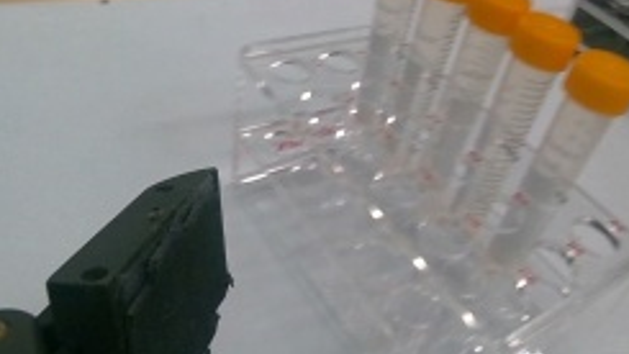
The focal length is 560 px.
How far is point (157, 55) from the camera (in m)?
0.330
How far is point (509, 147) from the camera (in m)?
0.203
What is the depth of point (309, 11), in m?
0.409
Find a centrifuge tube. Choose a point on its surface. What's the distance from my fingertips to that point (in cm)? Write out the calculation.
Where the fingertips would meet: at (426, 204), depth ≈ 11.2 cm
Centrifuge tube: at (607, 80), depth ≈ 16.0 cm
Forward = object depth - fingertip depth = 16.0 - 11.2 = 4.8 cm
Right of the fingertips ≈ 5.6 cm
Down from the fingertips ≈ -3.5 cm
Distance = √(forward² + right² + down²) = √(4.8² + 5.6² + (-3.5)²) = 8.2 cm
